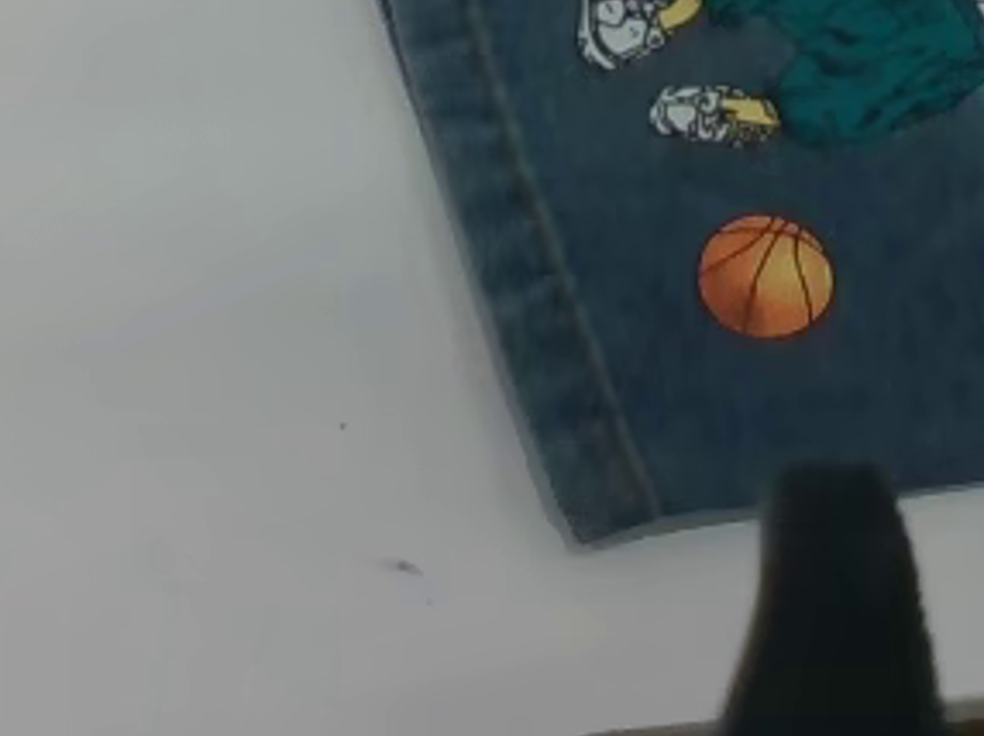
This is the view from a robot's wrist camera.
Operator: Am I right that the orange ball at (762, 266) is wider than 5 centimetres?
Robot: No
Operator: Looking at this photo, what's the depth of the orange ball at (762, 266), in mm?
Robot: 425 millimetres
